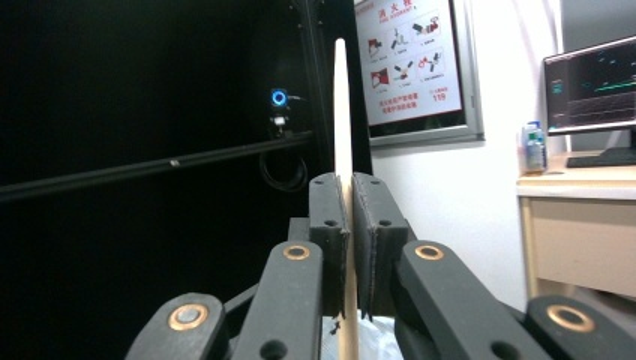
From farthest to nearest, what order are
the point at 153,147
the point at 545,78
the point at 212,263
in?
the point at 545,78
the point at 212,263
the point at 153,147

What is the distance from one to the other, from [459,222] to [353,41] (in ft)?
3.098

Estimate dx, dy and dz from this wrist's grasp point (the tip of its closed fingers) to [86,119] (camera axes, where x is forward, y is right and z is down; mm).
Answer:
(892, -726, -195)

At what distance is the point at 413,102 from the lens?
1478 millimetres

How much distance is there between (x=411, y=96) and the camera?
1.479m

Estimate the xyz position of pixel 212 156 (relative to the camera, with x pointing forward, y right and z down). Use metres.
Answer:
(1.246, -0.401, -0.088)

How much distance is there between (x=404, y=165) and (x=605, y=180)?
754 millimetres

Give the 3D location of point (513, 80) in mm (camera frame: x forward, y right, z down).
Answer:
(1244, 755, -383)

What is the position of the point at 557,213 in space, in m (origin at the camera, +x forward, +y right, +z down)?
(1.195, 0.886, 0.125)

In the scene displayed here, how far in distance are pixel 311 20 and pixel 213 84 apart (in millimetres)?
528

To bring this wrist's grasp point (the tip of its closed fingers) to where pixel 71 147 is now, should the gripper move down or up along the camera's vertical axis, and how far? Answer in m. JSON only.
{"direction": "up", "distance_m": 0.104}

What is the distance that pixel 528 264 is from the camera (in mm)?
1305

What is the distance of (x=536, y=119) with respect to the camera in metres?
1.397

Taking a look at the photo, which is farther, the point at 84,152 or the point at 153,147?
the point at 153,147

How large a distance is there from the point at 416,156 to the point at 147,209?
116.2cm

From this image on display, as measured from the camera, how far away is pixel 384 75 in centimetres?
154.7

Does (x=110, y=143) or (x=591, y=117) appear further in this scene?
(x=591, y=117)

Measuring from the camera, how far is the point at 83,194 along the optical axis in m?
1.007

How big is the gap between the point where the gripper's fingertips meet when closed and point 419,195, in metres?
1.554

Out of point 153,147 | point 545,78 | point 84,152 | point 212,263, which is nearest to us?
point 84,152

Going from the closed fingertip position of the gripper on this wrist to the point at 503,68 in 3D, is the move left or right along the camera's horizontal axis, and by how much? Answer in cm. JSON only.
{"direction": "right", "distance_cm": 69.0}

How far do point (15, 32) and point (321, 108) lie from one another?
104.0 cm

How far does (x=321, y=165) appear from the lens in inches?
60.89

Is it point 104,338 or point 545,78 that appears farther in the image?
point 545,78

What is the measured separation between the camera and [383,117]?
63.51 inches

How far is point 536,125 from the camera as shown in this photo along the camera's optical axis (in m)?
1.267

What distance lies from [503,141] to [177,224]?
1.281 meters
